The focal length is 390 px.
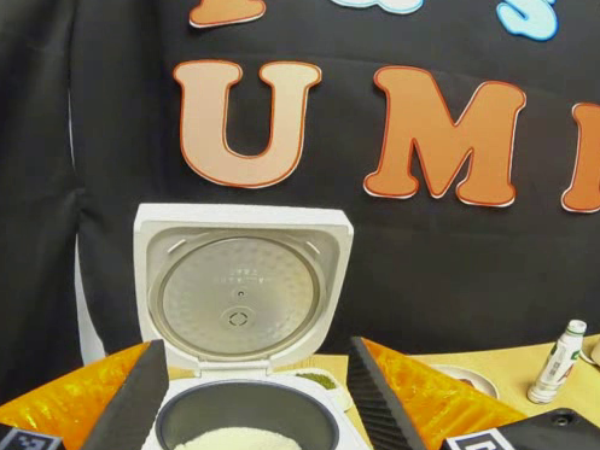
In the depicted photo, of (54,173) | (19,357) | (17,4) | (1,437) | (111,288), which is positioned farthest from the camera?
(111,288)

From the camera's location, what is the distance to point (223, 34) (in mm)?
772

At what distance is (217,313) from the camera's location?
0.460 meters

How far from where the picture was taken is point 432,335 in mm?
865

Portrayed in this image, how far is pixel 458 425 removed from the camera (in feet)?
0.291

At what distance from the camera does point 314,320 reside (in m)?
0.496

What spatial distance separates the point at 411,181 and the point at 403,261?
19.8cm

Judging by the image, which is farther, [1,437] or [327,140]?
[327,140]

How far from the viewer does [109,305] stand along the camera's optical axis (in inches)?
36.92

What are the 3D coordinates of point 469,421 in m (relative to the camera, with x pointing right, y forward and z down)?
(0.049, 0.089, 0.064)

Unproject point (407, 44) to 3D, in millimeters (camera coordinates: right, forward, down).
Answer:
(250, 745, -444)

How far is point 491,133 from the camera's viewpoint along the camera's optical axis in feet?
2.516

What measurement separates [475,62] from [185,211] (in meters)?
0.742

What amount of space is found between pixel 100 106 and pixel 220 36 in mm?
355

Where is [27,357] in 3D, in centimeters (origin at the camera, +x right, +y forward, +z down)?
(-60.6, 67.6, 36.9)

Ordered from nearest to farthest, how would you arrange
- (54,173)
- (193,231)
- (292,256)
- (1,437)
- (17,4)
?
(1,437), (193,231), (292,256), (17,4), (54,173)

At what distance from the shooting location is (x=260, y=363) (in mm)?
510

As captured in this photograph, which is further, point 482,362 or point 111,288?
point 111,288

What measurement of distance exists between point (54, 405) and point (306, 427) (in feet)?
1.492

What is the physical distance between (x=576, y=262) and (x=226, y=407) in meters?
0.887

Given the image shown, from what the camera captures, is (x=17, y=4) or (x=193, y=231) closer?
(x=193, y=231)

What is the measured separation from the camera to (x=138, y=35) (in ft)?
2.592

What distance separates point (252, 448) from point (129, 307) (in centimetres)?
63.0
